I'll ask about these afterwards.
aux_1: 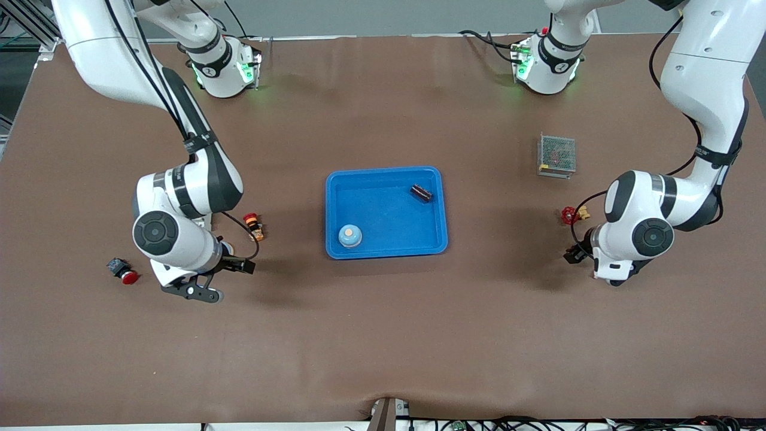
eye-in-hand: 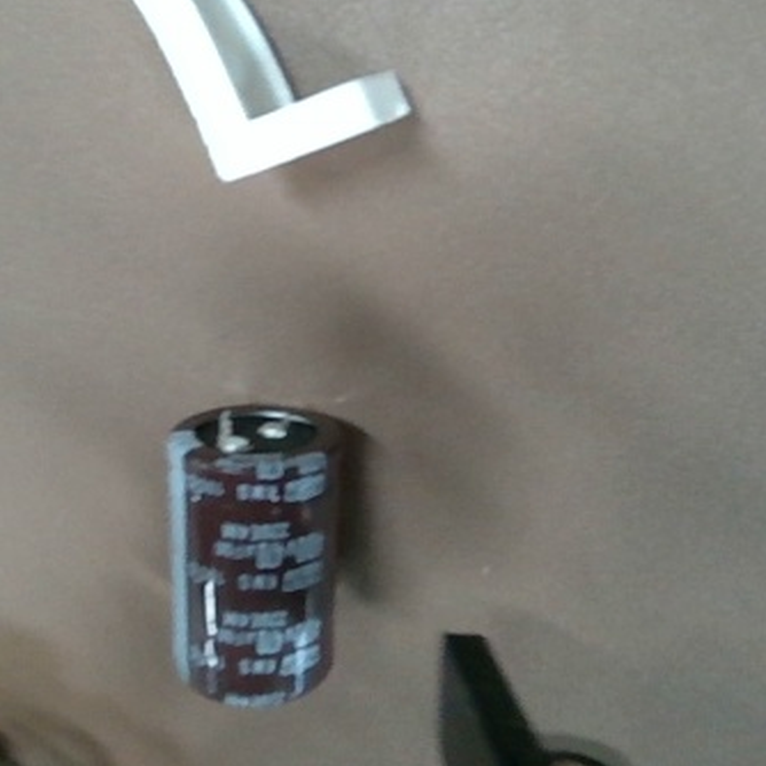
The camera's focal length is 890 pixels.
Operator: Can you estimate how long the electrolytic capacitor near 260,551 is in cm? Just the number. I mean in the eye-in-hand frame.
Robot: 5.3
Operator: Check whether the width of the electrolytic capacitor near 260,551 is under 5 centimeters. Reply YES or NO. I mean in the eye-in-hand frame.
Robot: YES
